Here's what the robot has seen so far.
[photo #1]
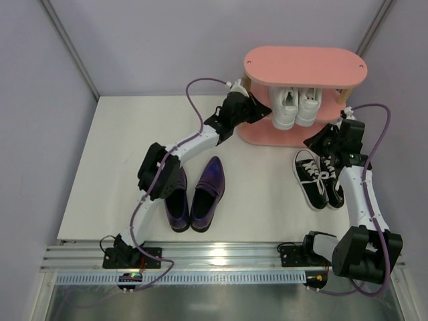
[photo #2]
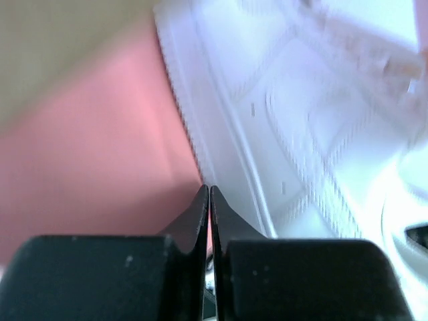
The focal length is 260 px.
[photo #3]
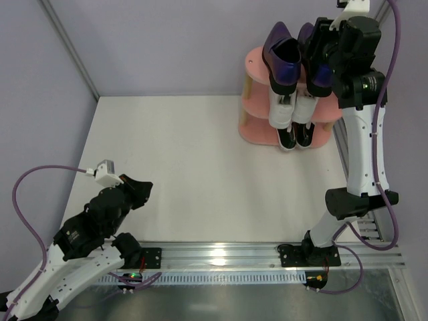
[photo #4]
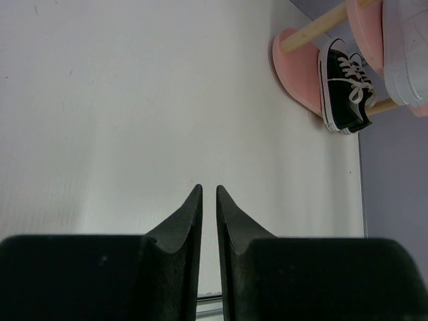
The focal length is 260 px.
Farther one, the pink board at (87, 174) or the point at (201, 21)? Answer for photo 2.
the point at (201, 21)

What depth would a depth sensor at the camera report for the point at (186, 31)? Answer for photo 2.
143 mm

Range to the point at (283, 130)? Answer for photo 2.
144 mm

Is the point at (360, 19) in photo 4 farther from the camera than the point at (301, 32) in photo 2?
yes

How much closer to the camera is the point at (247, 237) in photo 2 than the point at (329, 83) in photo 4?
550 mm

